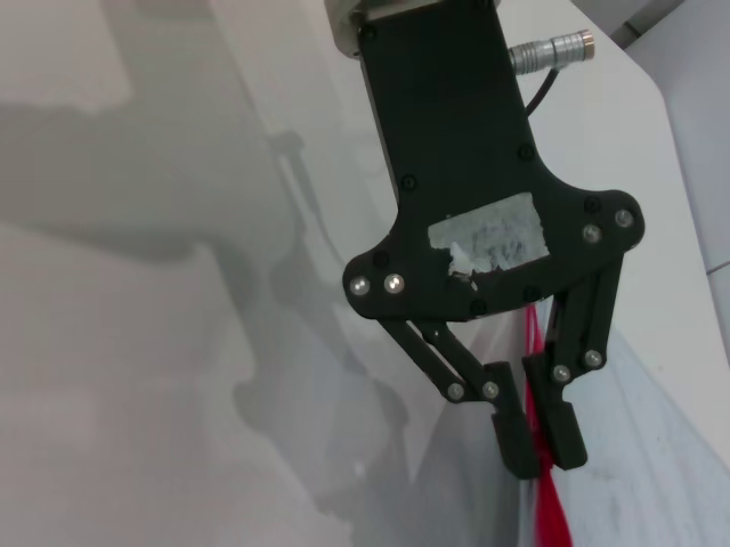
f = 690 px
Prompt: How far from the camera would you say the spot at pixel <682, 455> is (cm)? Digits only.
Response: 40.4

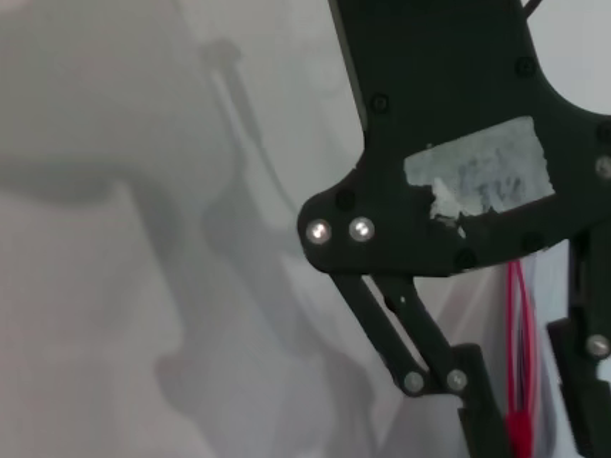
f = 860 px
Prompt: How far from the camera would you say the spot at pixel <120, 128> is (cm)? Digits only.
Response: 27.8

